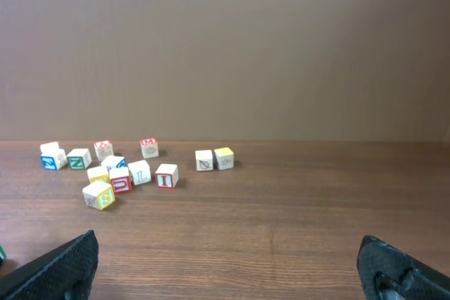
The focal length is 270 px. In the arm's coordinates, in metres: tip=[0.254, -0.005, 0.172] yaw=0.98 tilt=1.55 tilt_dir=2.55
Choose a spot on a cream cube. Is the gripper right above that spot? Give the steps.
Cream cube: at (139, 167)
Spot straight below the gripper: below the image
Gap right in the image ≈ -0.152 m
Gap up in the image ≈ 0.330 m
Image right, in the arm's axes = (cos(yaw), sin(yaw)) = (cos(0.98), sin(0.98)) = (0.557, 0.830)
Image up, in the arm's axes = (-sin(yaw), cos(yaw)) = (-0.830, 0.557)
Move = gap right · image right + gap up · image up = -0.152 · (0.557, 0.830) + 0.330 · (-0.830, 0.557) = (-0.359, 0.058) m
Goal = tip + move = (0.254, -0.005) + (-0.359, 0.058) = (-0.105, 0.053) m
Distance to move = √((-0.359)² + 0.058²) = 0.364 m
Lined up (within 0.02 m)? 0.364 ≥ 0.02, so no
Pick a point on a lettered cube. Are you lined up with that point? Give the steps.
Lettered cube: at (98, 192)
Spot straight below the gripper: below the image
Gap right in the image ≈ -0.190 m
Gap up in the image ≈ 0.254 m
Image right, in the arm's axes = (cos(yaw), sin(yaw)) = (cos(0.98), sin(0.98)) = (0.557, 0.830)
Image up, in the arm's axes = (-sin(yaw), cos(yaw)) = (-0.830, 0.557)
Move = gap right · image right + gap up · image up = -0.190 · (0.557, 0.830) + 0.254 · (-0.830, 0.557) = (-0.317, -0.016) m
Goal = tip + move = (0.254, -0.005) + (-0.317, -0.016) = (-0.063, -0.021) m
Distance to move = √((-0.317)² + (-0.016)²) = 0.317 m
Lined up (within 0.02 m)? 0.317 ≥ 0.02, so no
